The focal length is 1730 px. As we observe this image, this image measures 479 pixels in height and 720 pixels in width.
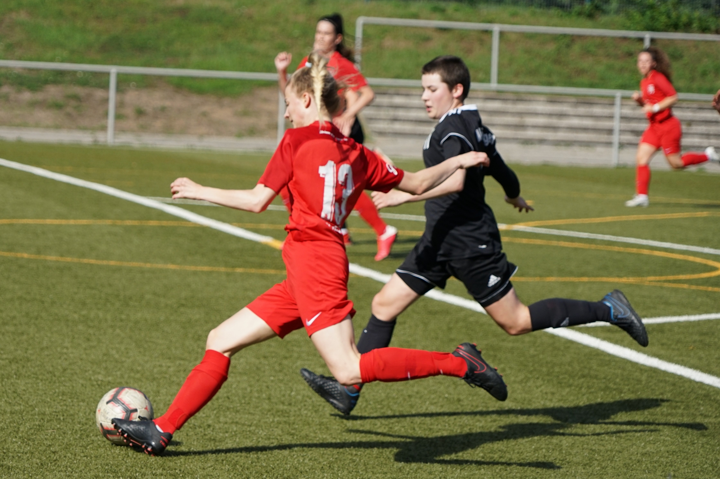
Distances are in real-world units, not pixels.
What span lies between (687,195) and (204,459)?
24366mm

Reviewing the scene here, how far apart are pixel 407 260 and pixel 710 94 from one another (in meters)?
43.7

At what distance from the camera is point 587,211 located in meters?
25.5

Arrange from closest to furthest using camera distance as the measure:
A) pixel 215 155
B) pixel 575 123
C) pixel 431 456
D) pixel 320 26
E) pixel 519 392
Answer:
pixel 431 456 < pixel 519 392 < pixel 320 26 < pixel 215 155 < pixel 575 123

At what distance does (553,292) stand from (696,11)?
45.2 meters

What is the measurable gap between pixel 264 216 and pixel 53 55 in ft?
115

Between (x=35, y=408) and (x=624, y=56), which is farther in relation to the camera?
(x=624, y=56)

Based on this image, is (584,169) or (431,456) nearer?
(431,456)

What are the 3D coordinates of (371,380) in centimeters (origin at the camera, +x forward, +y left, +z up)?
(729, -5, -59)

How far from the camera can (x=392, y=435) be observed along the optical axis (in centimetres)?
852

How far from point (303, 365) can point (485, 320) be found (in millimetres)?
2827

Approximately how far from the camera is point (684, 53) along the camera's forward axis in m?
55.2

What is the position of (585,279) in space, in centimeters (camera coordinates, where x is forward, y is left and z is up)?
(1611, -210, -37)

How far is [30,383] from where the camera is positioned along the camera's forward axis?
30.5 feet

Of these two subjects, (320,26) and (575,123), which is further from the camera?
(575,123)

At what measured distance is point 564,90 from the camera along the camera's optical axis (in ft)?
153

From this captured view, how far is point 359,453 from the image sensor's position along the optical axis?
8.01 meters

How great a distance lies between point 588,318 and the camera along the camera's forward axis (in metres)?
9.47

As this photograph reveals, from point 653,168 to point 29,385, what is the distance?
35506 mm

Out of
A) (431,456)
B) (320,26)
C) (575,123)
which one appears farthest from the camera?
(575,123)

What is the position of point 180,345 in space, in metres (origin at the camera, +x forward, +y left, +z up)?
(11.09, 1.15, -0.68)

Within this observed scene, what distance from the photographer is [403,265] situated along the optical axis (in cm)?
940

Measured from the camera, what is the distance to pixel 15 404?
864 centimetres
